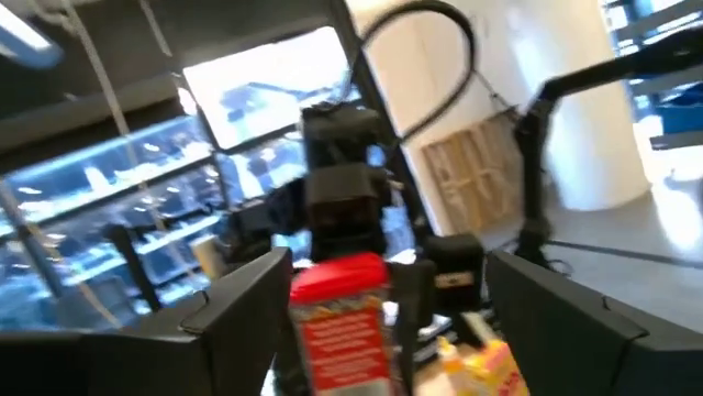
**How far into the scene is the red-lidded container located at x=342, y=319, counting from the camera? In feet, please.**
0.5 feet

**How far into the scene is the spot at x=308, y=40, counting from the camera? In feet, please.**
10.7 feet

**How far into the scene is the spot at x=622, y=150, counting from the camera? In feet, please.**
9.7 feet

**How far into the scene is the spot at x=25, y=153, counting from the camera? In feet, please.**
8.2 feet

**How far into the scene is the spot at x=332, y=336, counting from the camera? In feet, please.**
0.5 feet

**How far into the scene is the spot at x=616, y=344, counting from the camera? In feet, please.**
0.2 feet

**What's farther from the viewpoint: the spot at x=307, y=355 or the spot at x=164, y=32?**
The spot at x=164, y=32

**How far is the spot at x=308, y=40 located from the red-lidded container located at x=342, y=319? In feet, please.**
11.5 feet

